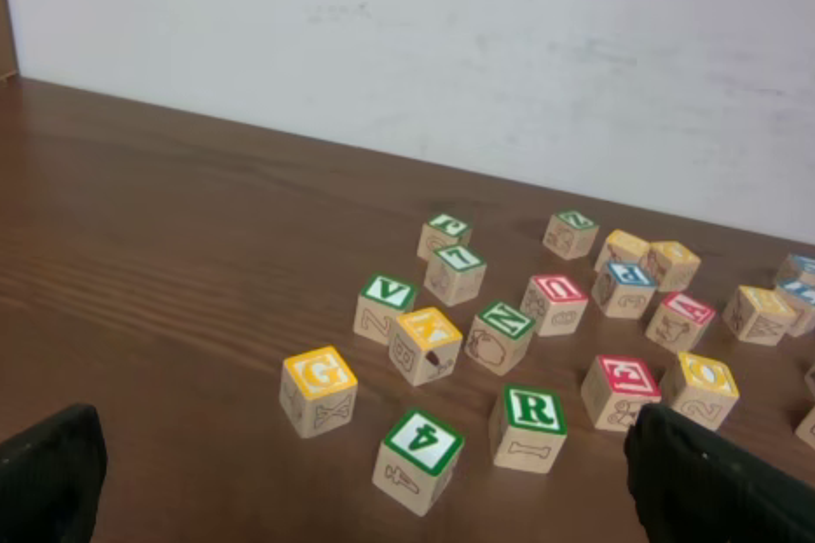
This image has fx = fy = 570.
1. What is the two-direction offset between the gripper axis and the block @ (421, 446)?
28mm to the right and 130mm down.
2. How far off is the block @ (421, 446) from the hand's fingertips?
180mm.
